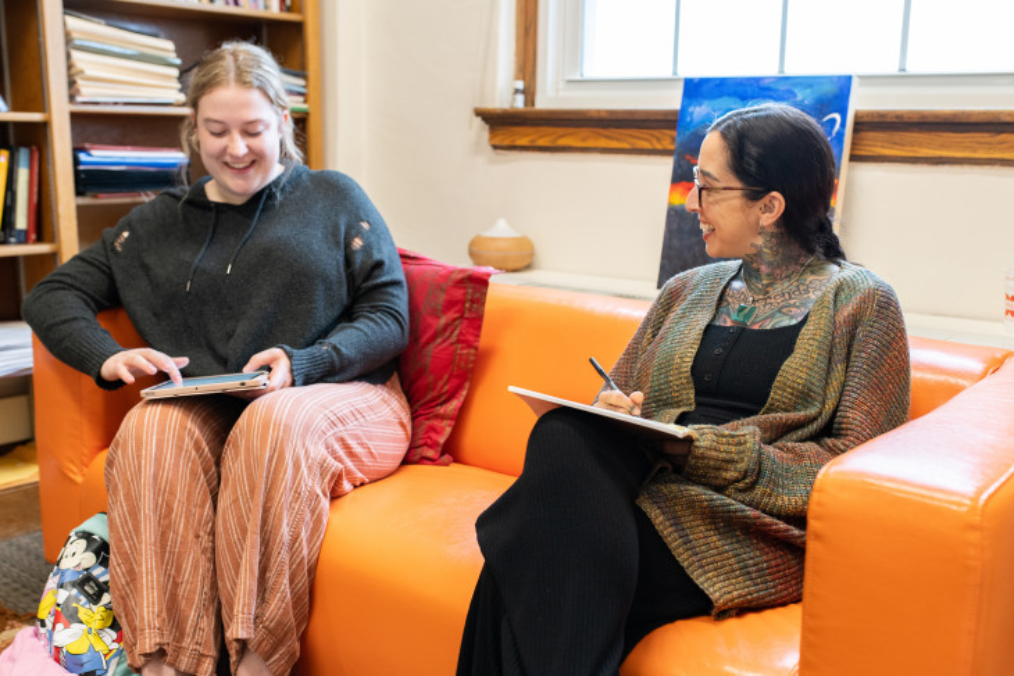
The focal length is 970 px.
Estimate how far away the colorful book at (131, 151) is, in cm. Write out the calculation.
Edge pixels: (75, 149), (185, 154)
Real size ~ 31.8 cm
Size in the image = sqrt((185 - 75)**2 + (154 - 149)**2) = 110 px
Distance = focal length * real size / size in the image = 970 * 31.8 / 110 = 280.4 cm
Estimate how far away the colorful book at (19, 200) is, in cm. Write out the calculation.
Edge pixels: (19, 146), (15, 243)
Real size ~ 25.8 cm
Size in the image = sqrt((19 - 15)**2 + (243 - 146)**2) = 97 px
Distance = focal length * real size / size in the image = 970 * 25.8 / 97 = 258.0 cm
